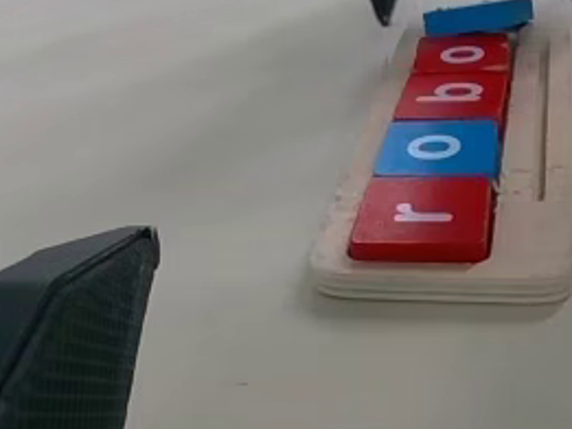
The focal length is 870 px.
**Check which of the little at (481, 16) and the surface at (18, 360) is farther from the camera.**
the little at (481, 16)

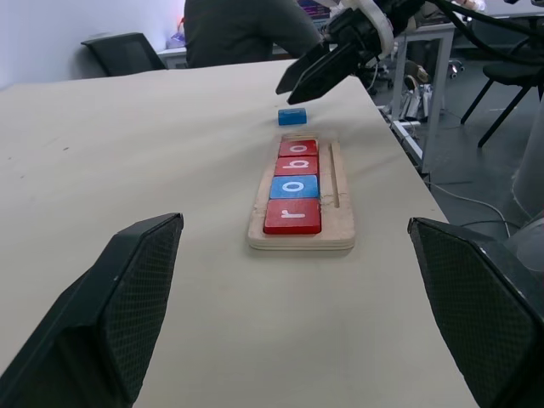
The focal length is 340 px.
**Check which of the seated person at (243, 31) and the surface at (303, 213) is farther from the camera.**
the seated person at (243, 31)

